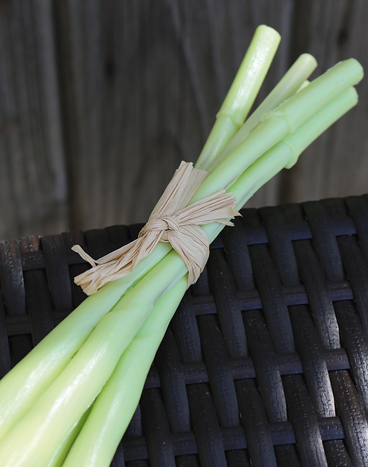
1. How much distance separates the camera from the pale green stem located at (281, 124)? In cm, please. Roughly is fine.
35 centimeters
2. The beige raffia ribbon is how far from the camera? In cm, please. Roughly is fine.
33 centimeters
3. camera to the surface at (73, 373) distance pls
In cm, please. Roughly is fine.
29 centimeters
